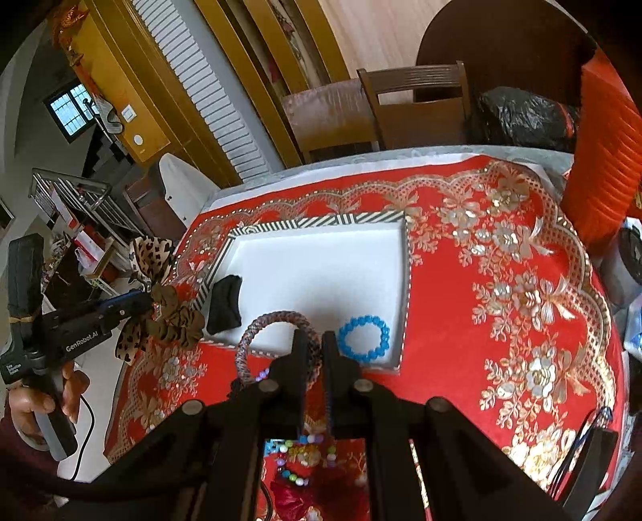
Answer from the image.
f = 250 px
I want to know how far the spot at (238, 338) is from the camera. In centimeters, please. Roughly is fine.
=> about 35 cm
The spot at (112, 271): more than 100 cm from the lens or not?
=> yes
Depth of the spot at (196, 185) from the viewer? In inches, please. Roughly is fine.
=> about 37 in
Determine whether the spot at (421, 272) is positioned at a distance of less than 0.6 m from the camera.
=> yes
